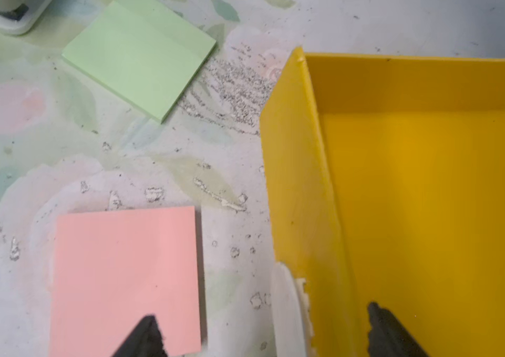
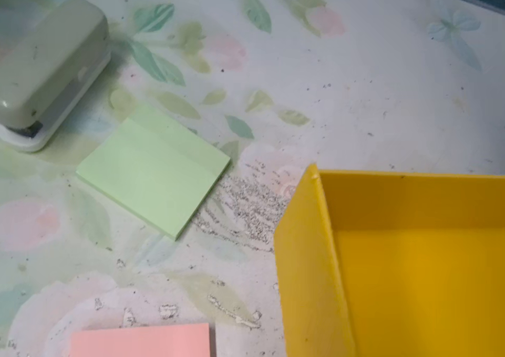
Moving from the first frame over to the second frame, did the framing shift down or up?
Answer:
up
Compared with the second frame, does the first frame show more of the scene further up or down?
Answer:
down
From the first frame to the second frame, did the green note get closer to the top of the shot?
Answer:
no
